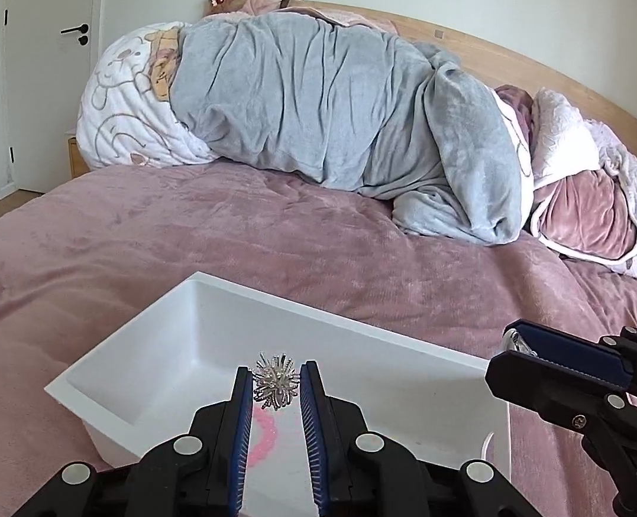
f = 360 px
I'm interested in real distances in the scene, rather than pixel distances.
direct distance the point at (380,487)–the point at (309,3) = 142.5 centimeters
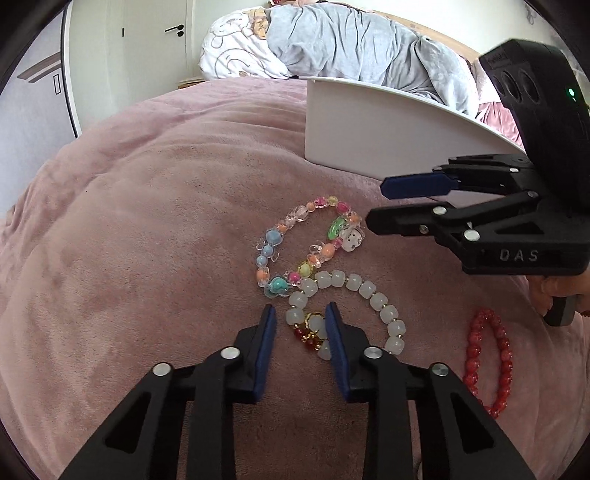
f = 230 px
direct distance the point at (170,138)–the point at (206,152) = 8.2 centimeters
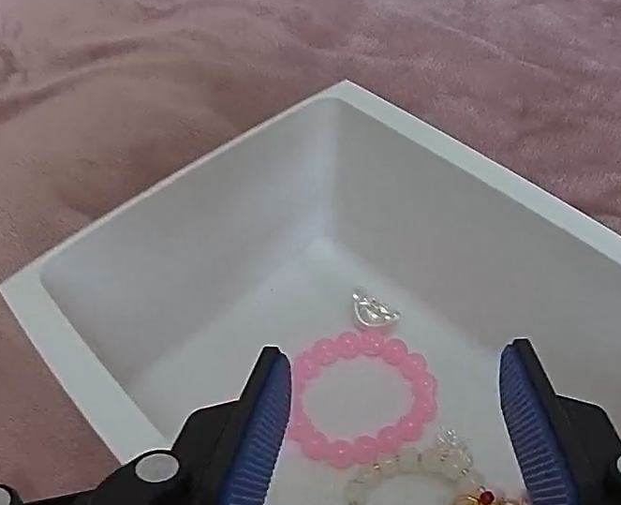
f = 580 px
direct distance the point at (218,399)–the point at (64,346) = 10.8 centimeters
